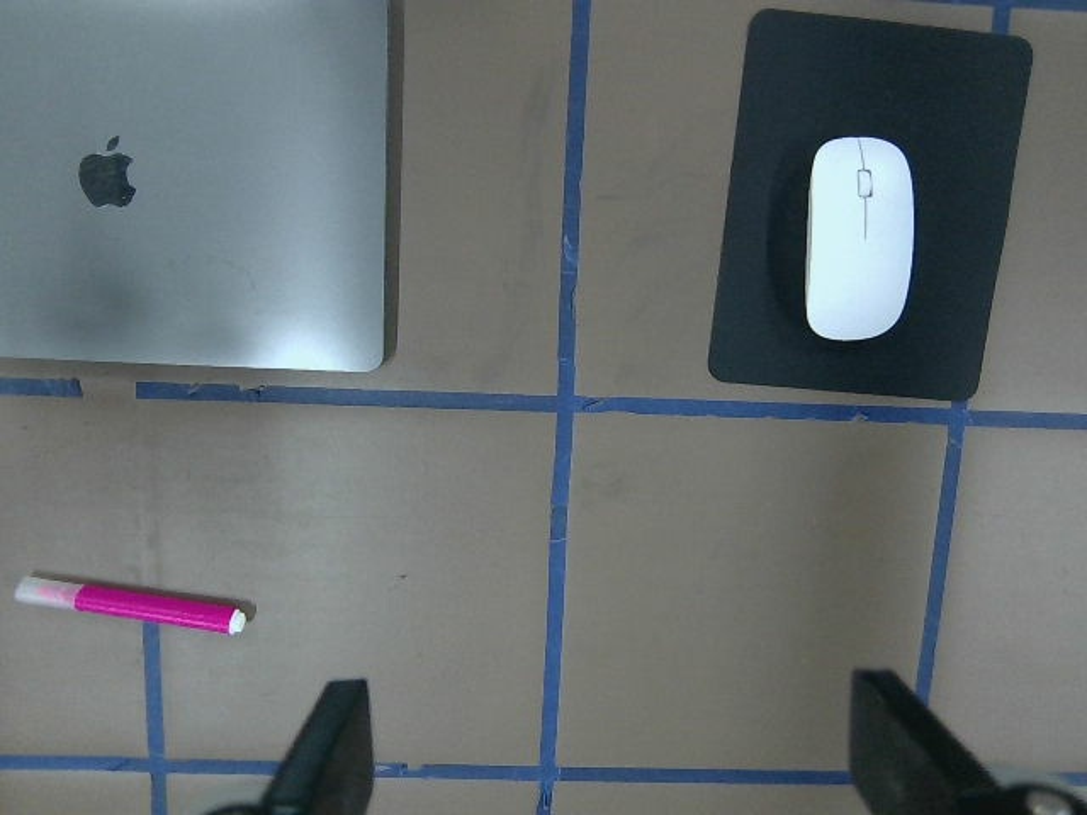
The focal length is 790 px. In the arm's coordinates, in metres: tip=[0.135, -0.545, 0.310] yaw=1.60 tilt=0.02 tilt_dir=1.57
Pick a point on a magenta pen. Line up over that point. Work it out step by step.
Magenta pen: at (133, 603)
Going straight down, the gripper lands at: (558, 455)
Gap right in the picture ≈ -0.256 m
Gap up in the picture ≈ -0.083 m
Picture right, in the arm's axes = (cos(yaw), sin(yaw)) = (cos(1.60), sin(1.60)) = (-0.029, 1.000)
Picture up, in the arm's axes = (-sin(yaw), cos(yaw)) = (-1.000, -0.029)
Move = gap right × picture right + gap up × picture up = -0.256 × (-0.029, 1.000) + (-0.083) × (-1.000, -0.029) = (0.090, -0.254) m
Target = tip + move = (0.135, -0.545) + (0.090, -0.254) = (0.225, -0.799) m
Length of the move = √(0.090² + (-0.254)²) = 0.269 m
Lined up already (within 0.02 m)? 0.269 ≥ 0.02, so no
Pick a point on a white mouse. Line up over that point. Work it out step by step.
White mouse: at (861, 185)
Going straight down, the gripper lands at: (558, 455)
Gap right in the picture ≈ 0.167 m
Gap up in the picture ≈ 0.151 m
Picture right, in the arm's axes = (cos(yaw), sin(yaw)) = (cos(1.60), sin(1.60)) = (-0.029, 1.000)
Picture up, in the arm's axes = (-sin(yaw), cos(yaw)) = (-1.000, -0.029)
Move = gap right × picture right + gap up × picture up = 0.167 × (-0.029, 1.000) + 0.151 × (-1.000, -0.029) = (-0.156, 0.163) m
Target = tip + move = (0.135, -0.545) + (-0.156, 0.163) = (-0.021, -0.382) m
Length of the move = √((-0.156)² + 0.163²) = 0.226 m
Lined up already (within 0.02 m)? 0.226 ≥ 0.02, so no
